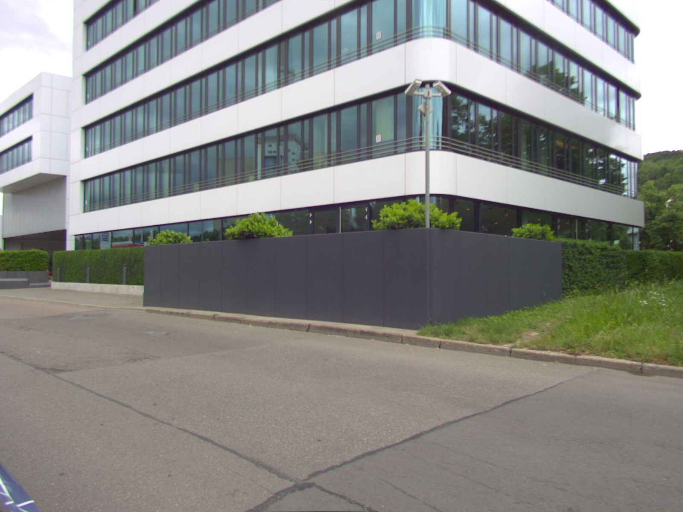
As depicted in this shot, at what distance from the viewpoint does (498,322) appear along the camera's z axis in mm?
8343

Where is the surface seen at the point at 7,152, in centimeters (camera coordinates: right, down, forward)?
(-3070, -931, 3820)

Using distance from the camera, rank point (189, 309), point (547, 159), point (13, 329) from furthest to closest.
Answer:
point (547, 159) → point (189, 309) → point (13, 329)

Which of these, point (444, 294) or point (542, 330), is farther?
point (444, 294)

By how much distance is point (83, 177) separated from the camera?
92.2 feet

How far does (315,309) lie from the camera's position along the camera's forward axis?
9279mm

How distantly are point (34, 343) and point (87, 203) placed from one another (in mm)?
24054

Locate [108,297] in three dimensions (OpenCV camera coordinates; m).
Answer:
(-10.48, 1.82, 18.84)

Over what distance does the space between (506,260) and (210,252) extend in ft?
24.5

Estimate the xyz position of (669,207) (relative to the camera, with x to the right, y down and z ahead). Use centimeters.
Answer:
(3834, -555, 5111)

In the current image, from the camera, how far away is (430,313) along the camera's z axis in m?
7.72

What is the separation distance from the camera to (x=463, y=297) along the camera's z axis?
8340 millimetres

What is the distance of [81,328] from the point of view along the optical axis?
957 cm

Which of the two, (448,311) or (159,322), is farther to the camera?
(159,322)

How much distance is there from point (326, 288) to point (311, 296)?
445mm

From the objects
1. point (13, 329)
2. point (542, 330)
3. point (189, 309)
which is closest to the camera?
point (542, 330)

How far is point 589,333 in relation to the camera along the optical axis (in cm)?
645

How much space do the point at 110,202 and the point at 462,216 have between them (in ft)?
81.5

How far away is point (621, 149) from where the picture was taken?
2181 centimetres

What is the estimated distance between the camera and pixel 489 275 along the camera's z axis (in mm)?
9064

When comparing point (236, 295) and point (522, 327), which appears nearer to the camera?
point (522, 327)

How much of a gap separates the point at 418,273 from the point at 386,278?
65 cm

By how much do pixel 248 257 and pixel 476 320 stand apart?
5.60 meters
